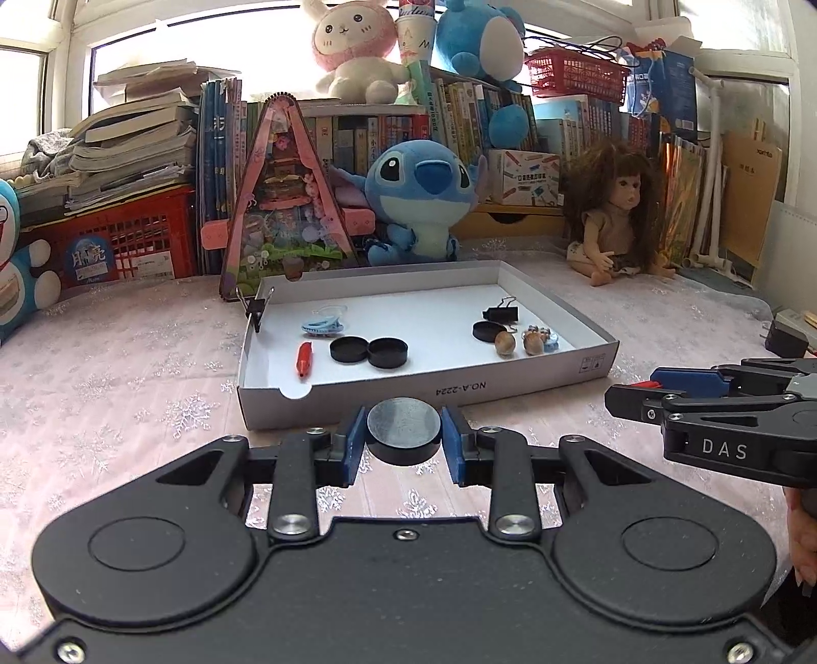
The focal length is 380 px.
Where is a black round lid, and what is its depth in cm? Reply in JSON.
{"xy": [404, 429], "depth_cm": 12.9}
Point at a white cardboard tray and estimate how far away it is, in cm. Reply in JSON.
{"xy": [510, 381], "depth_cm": 26.7}
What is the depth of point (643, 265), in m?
0.570
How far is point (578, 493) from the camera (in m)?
0.073
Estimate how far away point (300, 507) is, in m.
0.065
